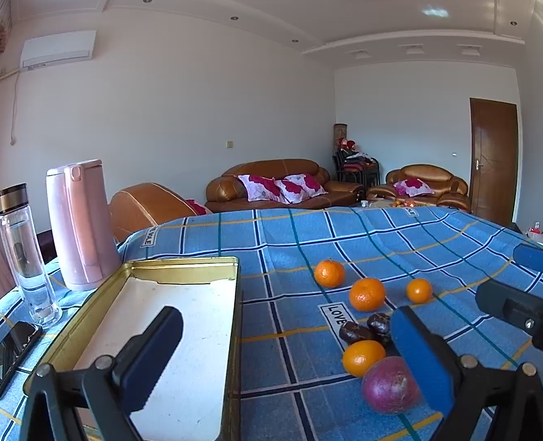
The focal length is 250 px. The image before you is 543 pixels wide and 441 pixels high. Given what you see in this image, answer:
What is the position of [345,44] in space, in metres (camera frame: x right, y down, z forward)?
(1.111, -2.809, 3.098)

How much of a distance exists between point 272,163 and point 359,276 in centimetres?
299.5

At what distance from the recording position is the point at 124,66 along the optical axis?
185.2 cm

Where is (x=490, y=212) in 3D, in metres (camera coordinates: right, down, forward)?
(3.621, -0.207, 2.969)

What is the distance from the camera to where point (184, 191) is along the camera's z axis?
8.777 feet

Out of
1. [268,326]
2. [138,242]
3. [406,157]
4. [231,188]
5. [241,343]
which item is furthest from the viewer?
[406,157]

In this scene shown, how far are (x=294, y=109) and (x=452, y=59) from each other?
2987 millimetres

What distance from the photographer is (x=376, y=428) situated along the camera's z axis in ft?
0.43

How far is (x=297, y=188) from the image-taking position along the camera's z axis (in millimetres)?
2929

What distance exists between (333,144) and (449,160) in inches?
86.51

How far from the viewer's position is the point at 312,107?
3.98 m

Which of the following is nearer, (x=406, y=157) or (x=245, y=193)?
(x=245, y=193)

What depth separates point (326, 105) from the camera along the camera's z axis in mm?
4251

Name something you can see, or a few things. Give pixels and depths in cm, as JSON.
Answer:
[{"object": "gold tin tray", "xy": [234, 326], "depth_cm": 21.5}]

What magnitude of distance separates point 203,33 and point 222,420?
339.8 centimetres

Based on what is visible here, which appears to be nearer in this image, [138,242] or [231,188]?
[138,242]

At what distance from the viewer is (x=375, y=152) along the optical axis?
4.15 metres

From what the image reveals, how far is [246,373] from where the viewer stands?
0.21 metres
